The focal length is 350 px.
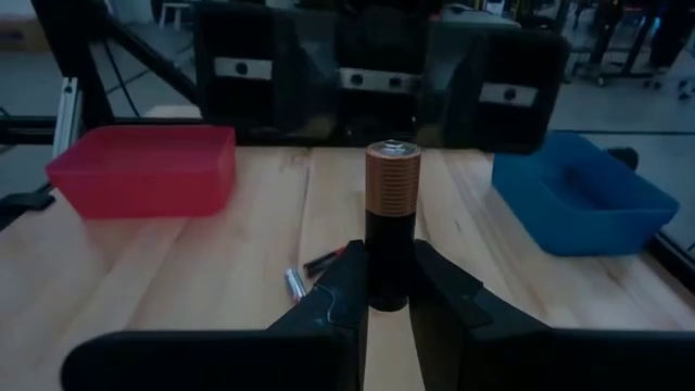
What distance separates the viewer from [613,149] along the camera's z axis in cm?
49.1

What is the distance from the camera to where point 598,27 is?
3.932 meters

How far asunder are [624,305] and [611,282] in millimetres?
28

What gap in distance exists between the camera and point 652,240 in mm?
379

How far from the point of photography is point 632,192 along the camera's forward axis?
0.396 m

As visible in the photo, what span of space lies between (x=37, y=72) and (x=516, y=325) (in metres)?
4.232

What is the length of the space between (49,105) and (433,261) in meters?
3.136

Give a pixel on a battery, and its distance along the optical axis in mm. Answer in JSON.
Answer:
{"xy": [391, 222], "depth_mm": 89}

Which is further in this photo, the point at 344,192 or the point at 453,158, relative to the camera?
the point at 453,158

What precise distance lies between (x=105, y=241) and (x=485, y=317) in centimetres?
42.7

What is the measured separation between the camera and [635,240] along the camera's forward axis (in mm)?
361

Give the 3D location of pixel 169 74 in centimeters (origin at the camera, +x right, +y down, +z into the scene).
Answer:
(-26.5, -18.0, 51.2)

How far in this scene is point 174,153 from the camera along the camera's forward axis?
1.603 ft

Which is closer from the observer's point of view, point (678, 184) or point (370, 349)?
point (370, 349)

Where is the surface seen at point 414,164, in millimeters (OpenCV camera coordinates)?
(15, -8, 86)

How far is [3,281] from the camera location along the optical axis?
1.069ft

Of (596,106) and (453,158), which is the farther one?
(596,106)

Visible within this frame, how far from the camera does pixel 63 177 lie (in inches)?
14.37
